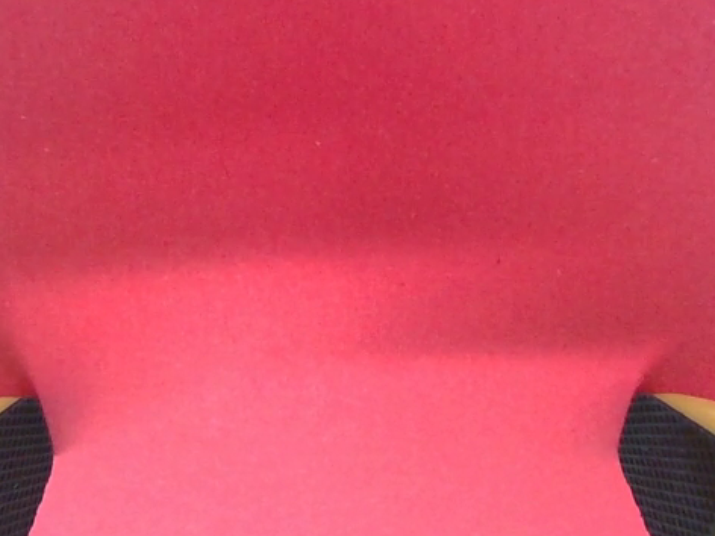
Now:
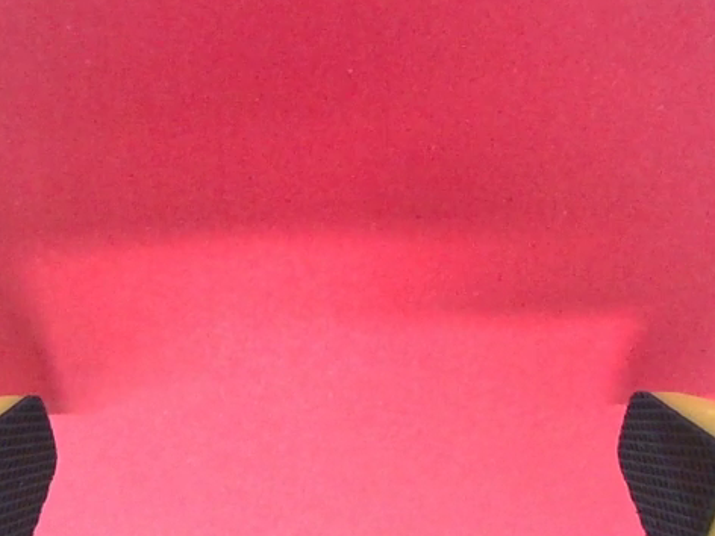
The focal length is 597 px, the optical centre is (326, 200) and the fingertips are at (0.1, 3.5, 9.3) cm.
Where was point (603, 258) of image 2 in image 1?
[616, 277]
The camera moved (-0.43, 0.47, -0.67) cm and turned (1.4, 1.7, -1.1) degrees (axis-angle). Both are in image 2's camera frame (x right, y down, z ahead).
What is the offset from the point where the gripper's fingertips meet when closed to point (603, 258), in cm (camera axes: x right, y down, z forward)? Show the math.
Same point in image 1: (616, 277)
Lens distortion: small
Corrected for the turn = (616, 277) rotated by (-1.4, -1.7, 1.1) degrees = (594, 296)
Shift in y = 296 − 258 = 38 px
Pixels from centre = 296 − 200 = 96 px
Depth = (focal length × move down − pixels from centre × move ahead) ÷ shift = (597 × 0.47 − 96 × (-0.67)) ÷ 38 = (280.59 − (-64.32)) ÷ 38 = 344.91 ÷ 38 = 9.1 cm
Right of the camera = (x − centre x) × depth ÷ focal length = (603 − 326) × 9.1 ÷ 597 = 4.2 cm
Down from the camera = (y − centre y) × depth ÷ focal length = (258 − 200) × 9.1 ÷ 597 = 0.9 cm
Offset = (right, down, depth) − fingertips = (4.2, 0.9, 9.1) − (0.1, 3.5, 9.3) = (4.1, -2.6, -0.2) cm
Between the fingers? no
